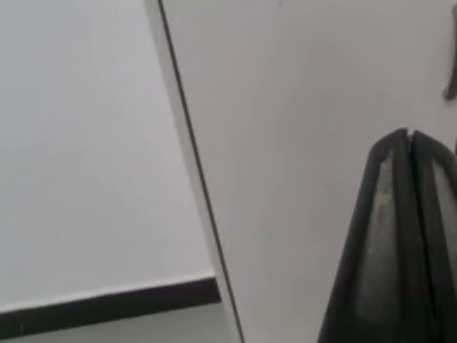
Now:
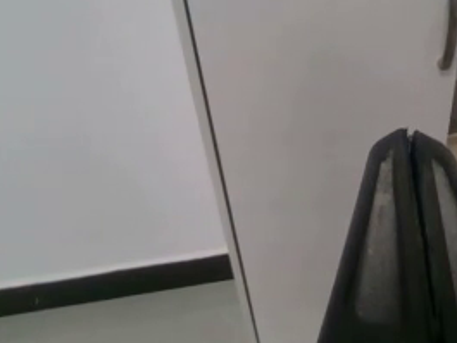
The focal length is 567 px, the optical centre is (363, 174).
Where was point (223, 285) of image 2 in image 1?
[211, 308]
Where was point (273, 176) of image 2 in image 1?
[265, 211]
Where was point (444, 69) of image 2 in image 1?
[449, 99]
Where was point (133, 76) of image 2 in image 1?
[119, 97]
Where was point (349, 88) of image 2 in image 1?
[347, 120]
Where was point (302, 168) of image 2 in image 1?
[297, 202]
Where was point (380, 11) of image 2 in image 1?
[381, 39]
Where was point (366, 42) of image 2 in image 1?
[366, 71]
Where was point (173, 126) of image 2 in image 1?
[161, 148]
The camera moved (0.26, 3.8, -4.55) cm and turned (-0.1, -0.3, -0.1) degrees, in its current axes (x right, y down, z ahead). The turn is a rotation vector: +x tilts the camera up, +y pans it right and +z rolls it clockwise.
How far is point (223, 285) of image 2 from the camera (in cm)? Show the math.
In image 1: (211, 308)
Lens distortion: small
Corrected for the turn = (211, 308) rotated by (0.1, 0.3, 0.1) degrees = (214, 307)
Disparity in y = 307 - 285 = 22 px
Pixels from centre = 307 - 174 = 133 px
Depth = (focal length * move down - pixels from centre * move ahead) / disparity = (567 * 3.8 - 133 * (-4.55)) / 22 = (2154.6 - (-605.15)) / 22 = 2759.75 / 22 = 125.4 cm
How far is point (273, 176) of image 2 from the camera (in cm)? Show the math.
In image 1: (265, 211)
Lens distortion: small
Corrected for the turn = (265, 211) rotated by (0.1, 0.3, 0.1) degrees = (268, 210)
Disparity in y = 210 - 176 = 34 px
Pixels from centre = 210 - 174 = 36 px
Depth = (focal length * move down - pixels from centre * move ahead) / disparity = (567 * 3.8 - 36 * (-4.55)) / 34 = (2154.6 - (-163.8)) / 34 = 2318.4 / 34 = 68.2 cm
